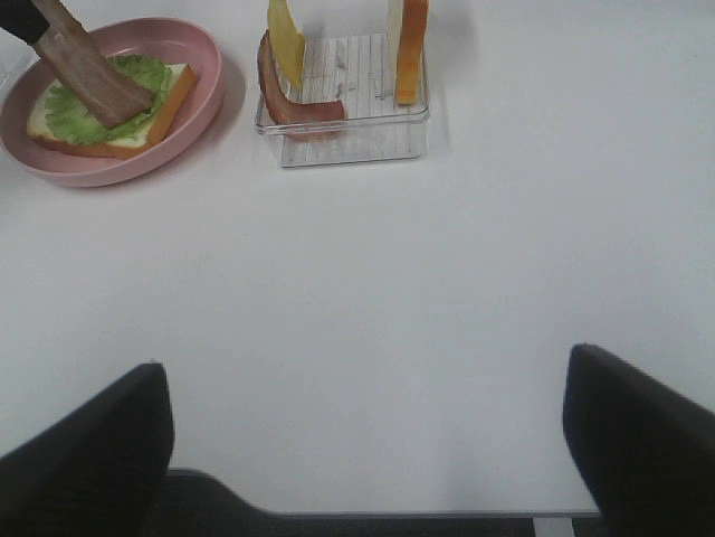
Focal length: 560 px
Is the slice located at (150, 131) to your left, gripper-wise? Yes.
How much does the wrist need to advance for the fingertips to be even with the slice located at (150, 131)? 14.7 inches.
